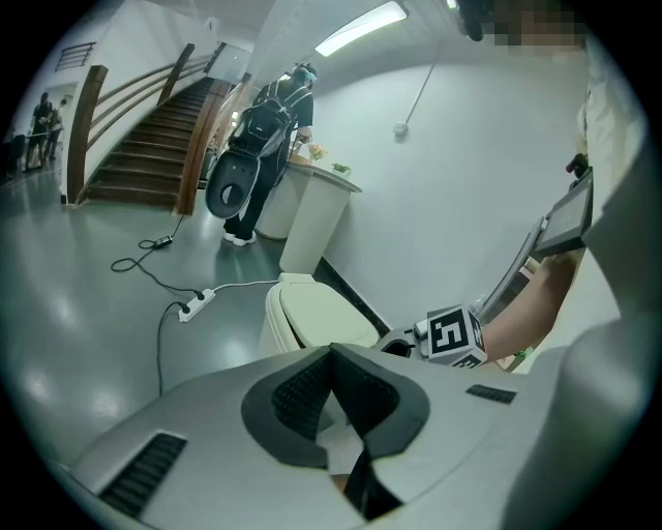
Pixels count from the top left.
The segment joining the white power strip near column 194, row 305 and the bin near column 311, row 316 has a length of 654 mm.
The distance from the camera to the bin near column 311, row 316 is 337 mm.
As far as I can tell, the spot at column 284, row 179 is 1343 mm from the camera.
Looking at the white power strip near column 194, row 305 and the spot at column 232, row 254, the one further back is the spot at column 232, row 254.
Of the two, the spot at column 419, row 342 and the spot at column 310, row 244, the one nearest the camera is the spot at column 419, row 342.
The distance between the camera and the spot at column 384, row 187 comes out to 1096 mm.
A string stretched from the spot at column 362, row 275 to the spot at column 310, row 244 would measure 468 mm.
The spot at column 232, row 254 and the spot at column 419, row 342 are 1298 mm apart.
